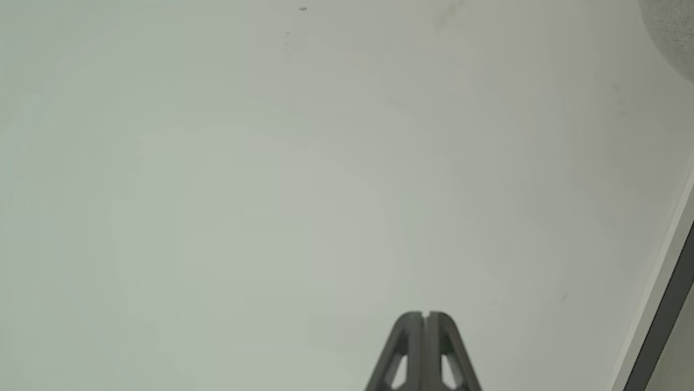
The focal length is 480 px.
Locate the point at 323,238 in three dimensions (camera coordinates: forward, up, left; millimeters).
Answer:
(671, -58, 33)

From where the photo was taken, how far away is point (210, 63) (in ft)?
2.012

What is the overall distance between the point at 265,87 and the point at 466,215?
0.294 meters

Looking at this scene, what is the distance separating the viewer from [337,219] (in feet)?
2.170

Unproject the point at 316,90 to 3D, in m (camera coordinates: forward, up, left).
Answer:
(0.613, 0.121, 0.034)

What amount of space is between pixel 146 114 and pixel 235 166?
4.43 inches

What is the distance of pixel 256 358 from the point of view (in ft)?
2.433

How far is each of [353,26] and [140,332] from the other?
525 millimetres

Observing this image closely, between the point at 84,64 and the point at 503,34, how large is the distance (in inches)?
18.79

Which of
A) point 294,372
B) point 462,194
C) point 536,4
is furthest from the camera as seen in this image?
point 294,372

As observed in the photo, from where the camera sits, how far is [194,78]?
2.036 feet

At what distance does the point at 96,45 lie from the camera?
0.617m

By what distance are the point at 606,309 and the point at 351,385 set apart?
42.6 cm

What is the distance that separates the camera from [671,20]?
0.298m

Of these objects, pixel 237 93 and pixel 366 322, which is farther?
pixel 366 322

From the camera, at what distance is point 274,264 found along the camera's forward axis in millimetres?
689

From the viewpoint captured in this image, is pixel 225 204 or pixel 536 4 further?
pixel 225 204

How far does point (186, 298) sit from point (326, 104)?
344 mm

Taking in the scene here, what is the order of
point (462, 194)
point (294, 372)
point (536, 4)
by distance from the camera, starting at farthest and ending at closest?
point (294, 372) > point (462, 194) > point (536, 4)

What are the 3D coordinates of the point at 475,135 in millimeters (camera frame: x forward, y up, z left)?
(611, 76, -161)

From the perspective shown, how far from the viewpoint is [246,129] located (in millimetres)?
634

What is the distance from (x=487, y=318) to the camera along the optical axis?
2.265 feet
